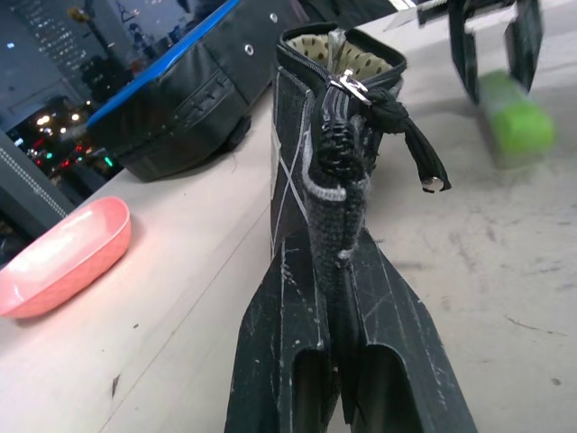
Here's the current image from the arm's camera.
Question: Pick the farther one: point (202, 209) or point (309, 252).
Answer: Point (202, 209).

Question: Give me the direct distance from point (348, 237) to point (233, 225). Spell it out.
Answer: Ten inches.

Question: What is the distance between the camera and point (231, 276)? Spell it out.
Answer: Ten inches.

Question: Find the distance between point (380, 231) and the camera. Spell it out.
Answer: Nine inches.

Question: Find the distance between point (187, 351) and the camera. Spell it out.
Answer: Nine inches.

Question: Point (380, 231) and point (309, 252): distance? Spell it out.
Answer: Six inches.

